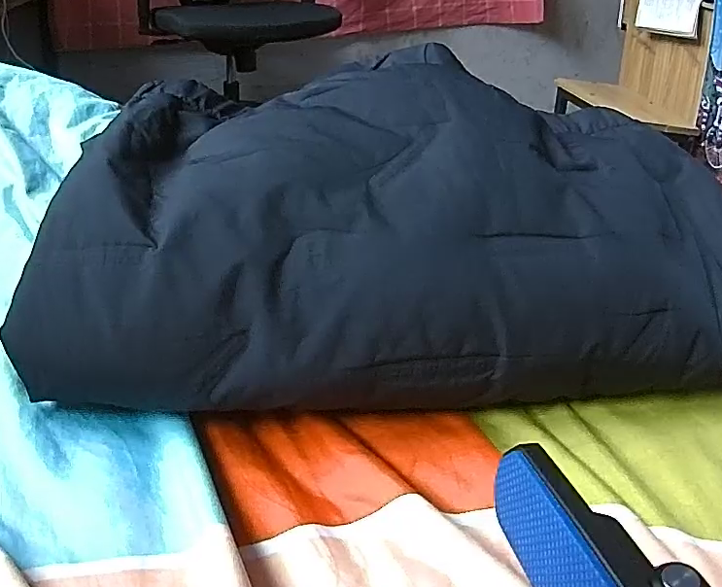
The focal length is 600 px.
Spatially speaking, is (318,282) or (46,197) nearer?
(318,282)

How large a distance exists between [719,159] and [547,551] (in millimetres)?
1350

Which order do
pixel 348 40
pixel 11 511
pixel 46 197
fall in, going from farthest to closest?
pixel 348 40
pixel 46 197
pixel 11 511

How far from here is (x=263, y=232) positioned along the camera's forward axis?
0.289 m

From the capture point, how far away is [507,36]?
216.7cm

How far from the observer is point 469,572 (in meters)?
0.248

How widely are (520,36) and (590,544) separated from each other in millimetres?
2424

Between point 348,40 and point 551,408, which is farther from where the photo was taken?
point 348,40

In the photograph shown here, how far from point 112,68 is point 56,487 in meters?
1.938

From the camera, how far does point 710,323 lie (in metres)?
0.317

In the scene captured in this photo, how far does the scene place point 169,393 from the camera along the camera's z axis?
28.6cm

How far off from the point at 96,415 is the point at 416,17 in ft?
6.744

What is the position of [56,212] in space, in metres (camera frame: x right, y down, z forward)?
(-0.166, -0.045, 0.298)

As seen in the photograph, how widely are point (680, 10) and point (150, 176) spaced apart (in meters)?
1.519

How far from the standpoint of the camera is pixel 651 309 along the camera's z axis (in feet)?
0.997

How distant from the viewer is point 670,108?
4.611ft

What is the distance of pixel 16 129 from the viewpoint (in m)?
0.508

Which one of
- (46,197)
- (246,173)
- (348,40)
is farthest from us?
(348,40)

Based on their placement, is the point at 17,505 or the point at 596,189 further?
the point at 596,189

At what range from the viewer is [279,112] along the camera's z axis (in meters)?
0.354

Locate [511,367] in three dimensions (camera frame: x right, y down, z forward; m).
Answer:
(0.077, 0.037, 0.295)

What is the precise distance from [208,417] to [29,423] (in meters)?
0.102

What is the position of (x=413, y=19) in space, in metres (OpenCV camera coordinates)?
(0.226, -0.984, 2.028)
